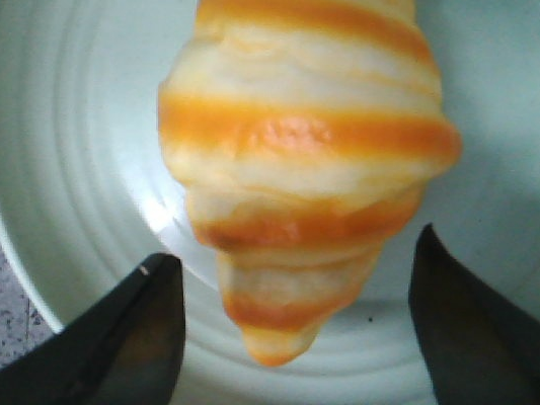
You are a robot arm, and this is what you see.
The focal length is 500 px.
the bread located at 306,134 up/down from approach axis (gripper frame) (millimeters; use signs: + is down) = -34
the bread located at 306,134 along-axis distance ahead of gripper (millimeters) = 11
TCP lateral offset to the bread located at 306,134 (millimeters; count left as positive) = -2
